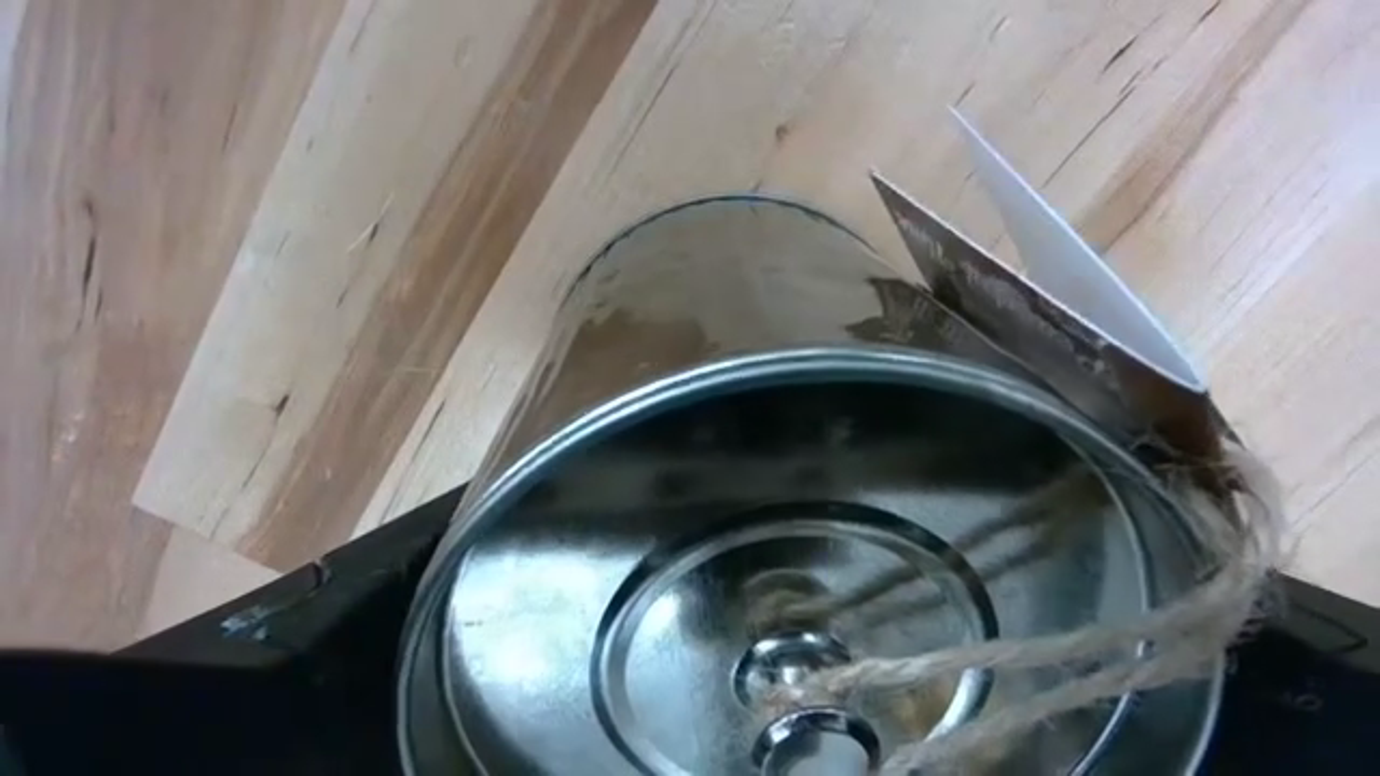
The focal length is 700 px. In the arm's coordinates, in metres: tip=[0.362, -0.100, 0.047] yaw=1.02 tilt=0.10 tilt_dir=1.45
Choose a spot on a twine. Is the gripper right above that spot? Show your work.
Twine: pixel (1079, 634)
Where the gripper would land: (758, 518)
Gap right in the picture ≈ 0.024 m
Gap up in the picture ≈ 0.007 m, ignoring height (the point only appears below the landing spot because of the viewpoint)
Picture right, in the arm's axes = (cos(yaw), sin(yaw)) = (cos(1.02), sin(1.02)) = (0.523, 0.852)
Picture up, in the arm's axes = (-sin(yaw), cos(yaw)) = (-0.852, 0.523)
Move = gap right · picture right + gap up · picture up = 0.024 · (0.523, 0.852) + 0.007 · (-0.852, 0.523) = (0.007, 0.024) m
New position = tip + move = (0.362, -0.100) + (0.007, 0.024) = (0.369, -0.076) m
Length of the move = √(0.007² + 0.024²) = 0.025 m
Lined up (within 0.02 m)? 0.025 ≥ 0.02, so no
